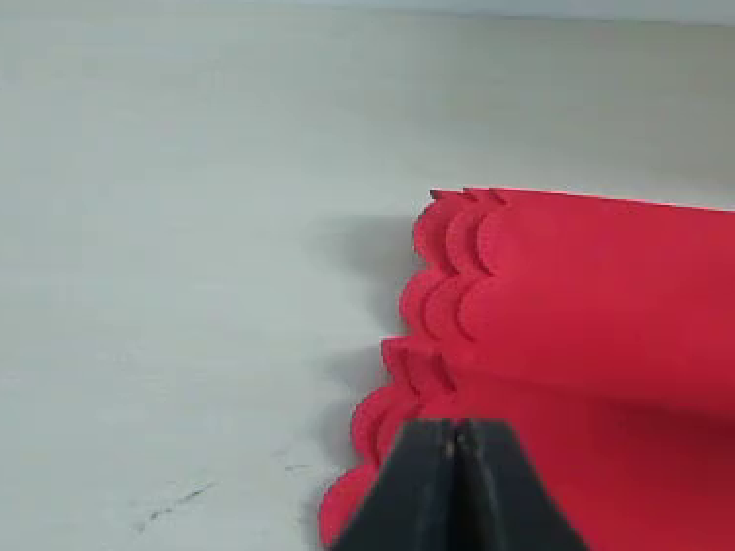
> In this image, which is closer: the point at (6, 75) or the point at (563, 397)?
A. the point at (563, 397)
B. the point at (6, 75)
A
> Could you estimate how far the point at (165, 43) is from the camera?
A. 1185 mm
B. 1978 mm
C. 710 mm
D. 426 mm
C
> Which is further into the scene, the point at (556, 522) or the point at (75, 444)?
A. the point at (556, 522)
B. the point at (75, 444)
B
> Looking at this photo, what's the depth of the point at (569, 133)?
A. 3083 mm
B. 1766 mm
C. 1011 mm
D. 579 mm
D
> How far does the camera sit from the point at (653, 258)?
A. 1708 mm
B. 871 mm
C. 444 mm
D. 3352 mm
C
